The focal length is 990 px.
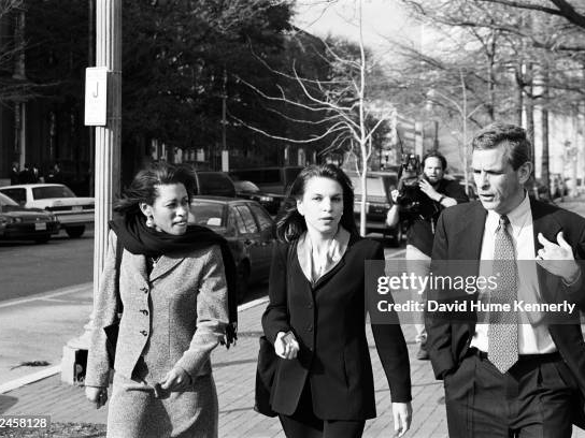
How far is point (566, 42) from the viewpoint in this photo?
17.9m

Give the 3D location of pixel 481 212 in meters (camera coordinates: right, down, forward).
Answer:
(0.72, -0.03, 3.75)

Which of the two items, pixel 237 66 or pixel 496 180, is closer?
pixel 496 180

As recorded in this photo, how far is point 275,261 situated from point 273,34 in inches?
1736

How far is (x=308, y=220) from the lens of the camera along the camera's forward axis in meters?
4.07

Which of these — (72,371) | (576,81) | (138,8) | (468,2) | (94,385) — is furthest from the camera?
(138,8)

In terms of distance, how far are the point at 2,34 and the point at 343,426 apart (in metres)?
38.4

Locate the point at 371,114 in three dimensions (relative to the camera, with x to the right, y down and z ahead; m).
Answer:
(2.39, -3.17, 29.85)

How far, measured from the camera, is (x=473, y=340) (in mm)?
3677

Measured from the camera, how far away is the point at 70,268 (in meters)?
18.3

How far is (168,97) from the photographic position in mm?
41666

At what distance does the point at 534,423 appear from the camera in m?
3.57

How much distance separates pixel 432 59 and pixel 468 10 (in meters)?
10.0

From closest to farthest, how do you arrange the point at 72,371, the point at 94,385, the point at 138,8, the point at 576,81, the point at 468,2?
the point at 94,385
the point at 72,371
the point at 468,2
the point at 576,81
the point at 138,8

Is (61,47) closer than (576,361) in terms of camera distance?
No

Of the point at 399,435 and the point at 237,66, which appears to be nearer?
the point at 399,435

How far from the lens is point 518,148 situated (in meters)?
3.66

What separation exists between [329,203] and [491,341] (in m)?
0.89

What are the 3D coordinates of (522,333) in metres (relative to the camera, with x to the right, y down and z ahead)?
(0.83, 0.41, 3.55)

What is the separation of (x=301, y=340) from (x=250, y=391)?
3759 mm

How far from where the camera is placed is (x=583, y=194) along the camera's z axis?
6718cm

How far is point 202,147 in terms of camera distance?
45683 mm

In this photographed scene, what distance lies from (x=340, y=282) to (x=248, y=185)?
3267 centimetres
